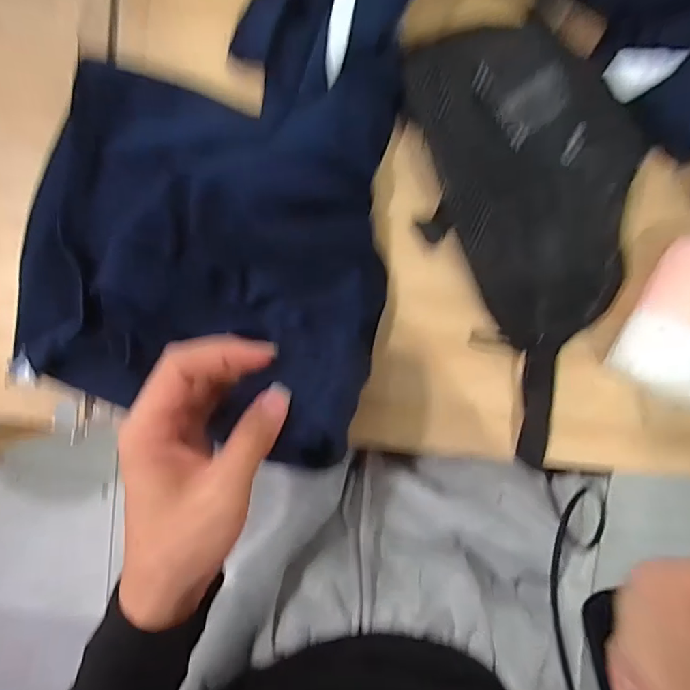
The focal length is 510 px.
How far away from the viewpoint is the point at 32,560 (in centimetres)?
140.1

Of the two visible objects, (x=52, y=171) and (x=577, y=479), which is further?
(x=577, y=479)

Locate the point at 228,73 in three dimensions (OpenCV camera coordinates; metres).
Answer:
(-0.102, -0.231, 0.442)

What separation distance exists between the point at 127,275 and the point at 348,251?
0.173m

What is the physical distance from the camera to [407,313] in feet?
1.508

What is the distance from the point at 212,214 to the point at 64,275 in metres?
0.148

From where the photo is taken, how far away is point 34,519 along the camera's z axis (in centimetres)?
139.4

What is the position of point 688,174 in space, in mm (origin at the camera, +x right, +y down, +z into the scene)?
(280, -138, 464)

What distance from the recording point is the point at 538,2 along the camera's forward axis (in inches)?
18.08

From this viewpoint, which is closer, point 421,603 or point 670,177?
point 421,603

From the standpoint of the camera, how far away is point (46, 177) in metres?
0.432

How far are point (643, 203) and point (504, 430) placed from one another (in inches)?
8.85

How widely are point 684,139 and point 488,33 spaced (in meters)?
0.172

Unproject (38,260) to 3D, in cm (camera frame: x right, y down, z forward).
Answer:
(-27.0, -7.4, 42.6)

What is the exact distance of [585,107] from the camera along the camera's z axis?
404 mm

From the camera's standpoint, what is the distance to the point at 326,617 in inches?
14.99

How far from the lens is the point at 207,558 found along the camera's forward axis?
0.852 feet

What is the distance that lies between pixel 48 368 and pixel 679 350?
518 mm

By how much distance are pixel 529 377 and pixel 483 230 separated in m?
0.129

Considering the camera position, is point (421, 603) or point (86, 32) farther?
point (86, 32)

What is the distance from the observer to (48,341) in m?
0.416
